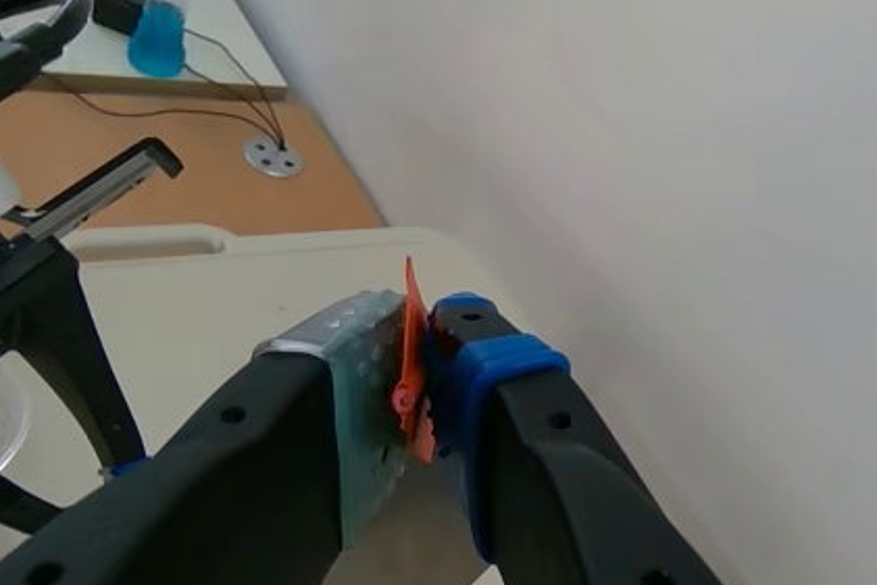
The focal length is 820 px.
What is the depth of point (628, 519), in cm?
7.3
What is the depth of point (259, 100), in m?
1.10
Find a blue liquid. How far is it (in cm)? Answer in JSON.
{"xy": [157, 51], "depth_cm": 101.0}
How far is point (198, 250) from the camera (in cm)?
58.3
